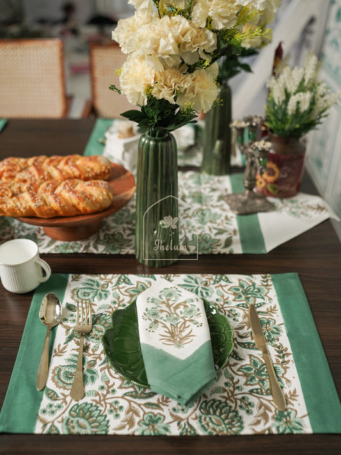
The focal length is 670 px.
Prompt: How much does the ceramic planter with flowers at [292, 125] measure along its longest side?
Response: 31.1 cm

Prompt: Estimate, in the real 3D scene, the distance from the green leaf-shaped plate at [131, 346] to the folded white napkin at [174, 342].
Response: 7.5 cm

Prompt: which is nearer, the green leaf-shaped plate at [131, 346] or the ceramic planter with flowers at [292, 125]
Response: the green leaf-shaped plate

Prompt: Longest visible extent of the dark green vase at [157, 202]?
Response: 23.7 cm

